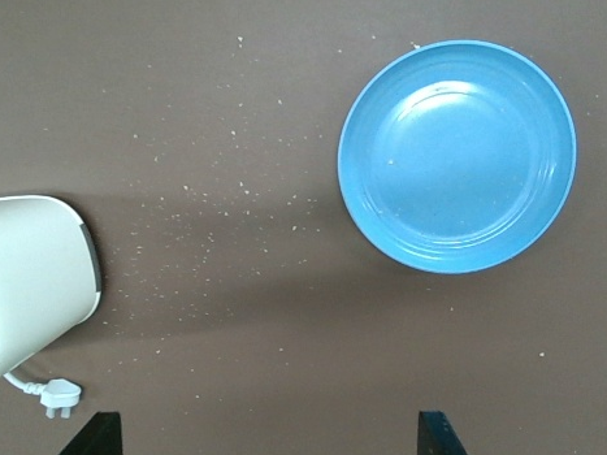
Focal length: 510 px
Prompt: For the blue plate near <459, 139>, what's the left/right correction for the gripper? I need it in centimeters.
Response: Right 14.7 centimetres

Prompt: tell me up or down in the wrist image to point at the blue plate near <459, 139>
Response: Up

Prompt: how much further forward from fingertips to the blue plate near <459, 139>
I need it in centimeters.
Response: 28.9 centimetres

